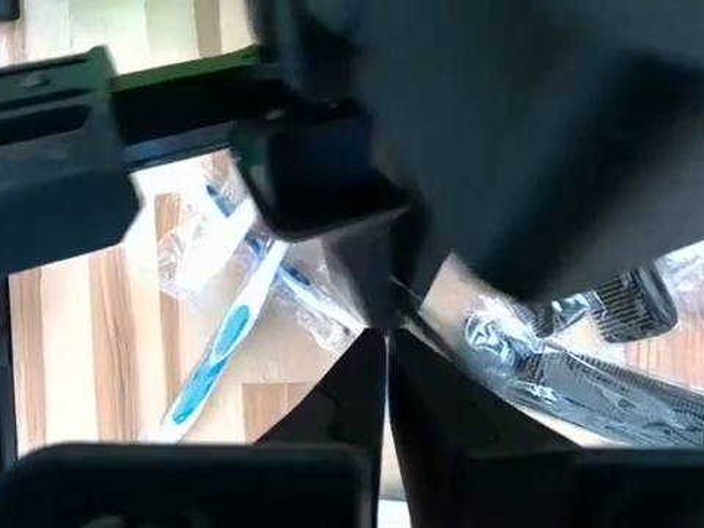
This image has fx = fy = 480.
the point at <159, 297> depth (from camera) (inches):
9.7
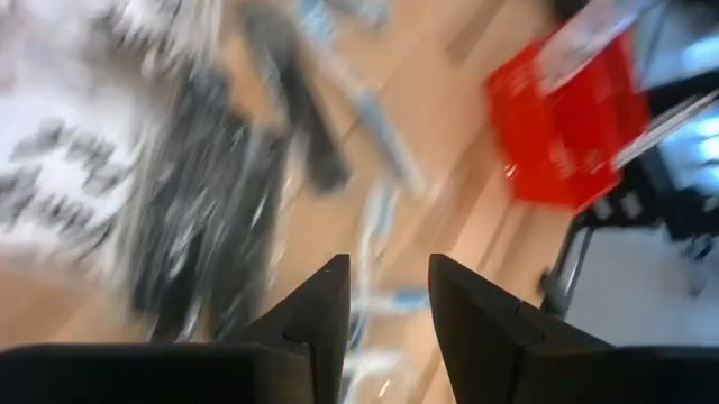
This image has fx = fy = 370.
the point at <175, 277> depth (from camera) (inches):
7.0
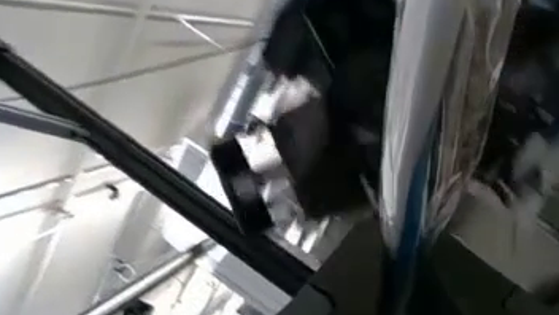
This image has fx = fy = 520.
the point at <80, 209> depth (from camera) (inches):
146.8
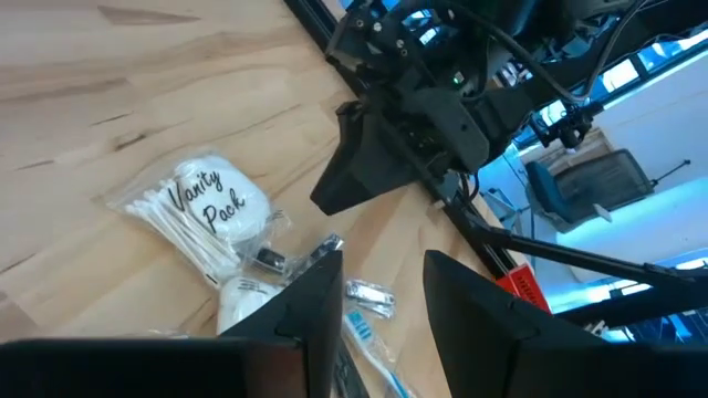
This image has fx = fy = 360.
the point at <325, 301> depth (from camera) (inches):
2.8
